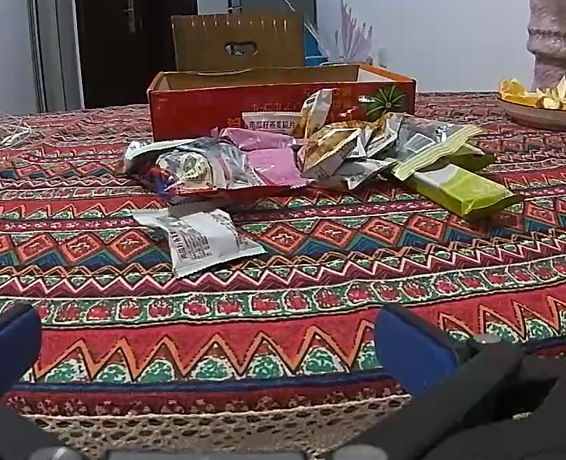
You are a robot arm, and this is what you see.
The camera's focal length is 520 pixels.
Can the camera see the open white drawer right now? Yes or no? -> no
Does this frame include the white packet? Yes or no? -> yes
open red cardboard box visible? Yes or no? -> yes
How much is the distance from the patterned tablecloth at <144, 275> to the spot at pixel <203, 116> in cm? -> 32.7 centimeters
